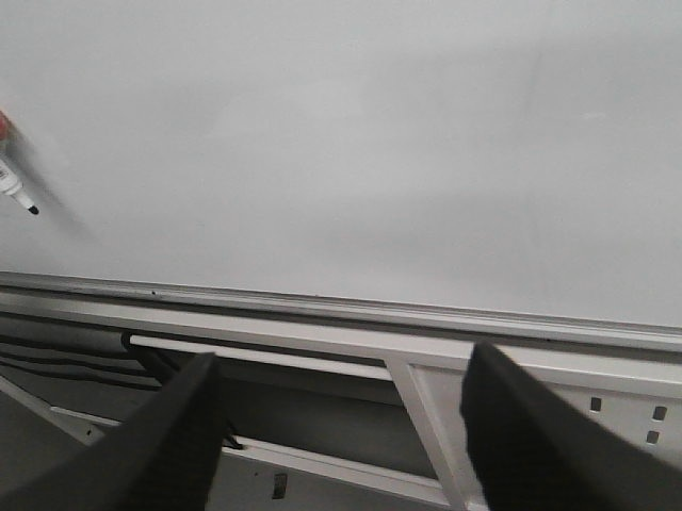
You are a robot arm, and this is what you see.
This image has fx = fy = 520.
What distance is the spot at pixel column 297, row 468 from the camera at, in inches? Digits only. 29.7
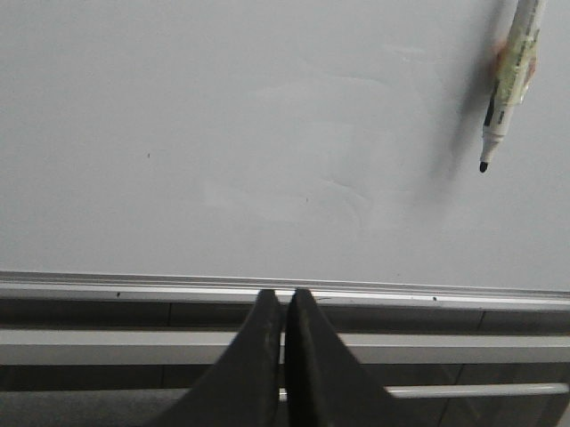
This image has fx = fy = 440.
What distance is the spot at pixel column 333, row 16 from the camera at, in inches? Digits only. 9.8
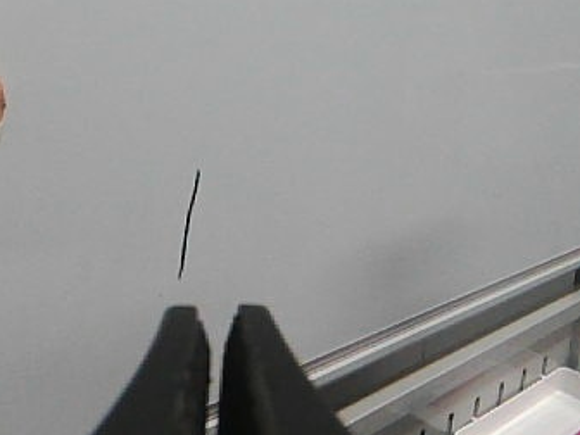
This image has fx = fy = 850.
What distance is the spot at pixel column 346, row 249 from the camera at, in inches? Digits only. 20.4
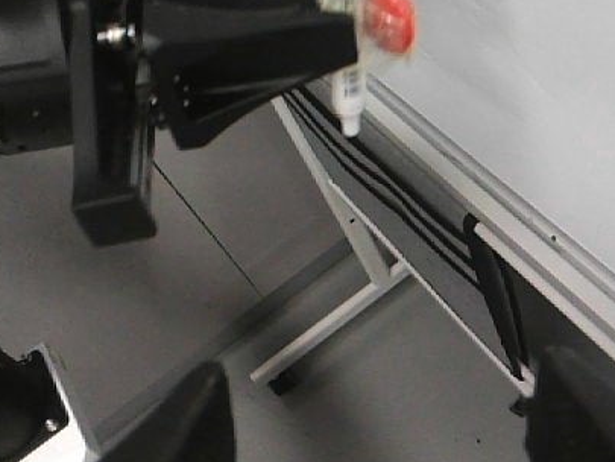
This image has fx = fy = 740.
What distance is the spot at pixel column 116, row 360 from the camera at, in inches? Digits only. 53.8
